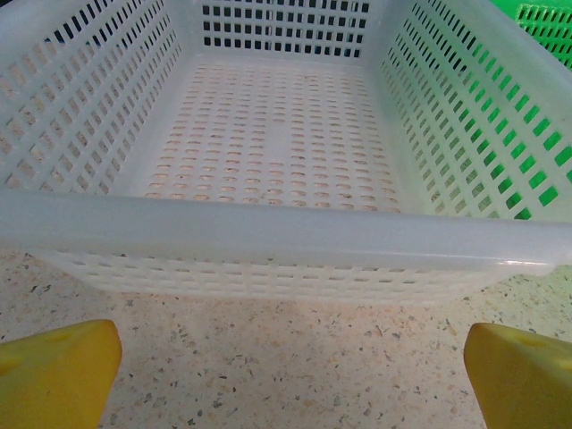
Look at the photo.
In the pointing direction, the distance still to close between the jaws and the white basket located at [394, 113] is 236 millimeters.
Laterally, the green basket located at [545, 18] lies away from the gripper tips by 222 millimeters to the right.
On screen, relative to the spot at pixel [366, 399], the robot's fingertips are higher.
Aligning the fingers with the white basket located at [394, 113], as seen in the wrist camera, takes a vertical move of 14 millimeters up.
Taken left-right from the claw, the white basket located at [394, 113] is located 87 millimeters to the right.
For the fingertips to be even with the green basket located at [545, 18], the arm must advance 286 millimeters.
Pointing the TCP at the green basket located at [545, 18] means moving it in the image up.
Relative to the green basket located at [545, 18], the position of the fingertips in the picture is lower.
